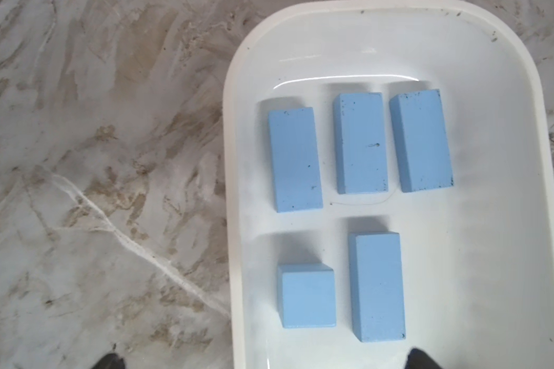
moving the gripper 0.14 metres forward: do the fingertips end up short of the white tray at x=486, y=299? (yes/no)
no

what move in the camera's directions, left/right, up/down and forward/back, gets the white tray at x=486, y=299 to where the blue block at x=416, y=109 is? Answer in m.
0.041 metres to the left, then 0.112 metres up, then 0.007 metres forward

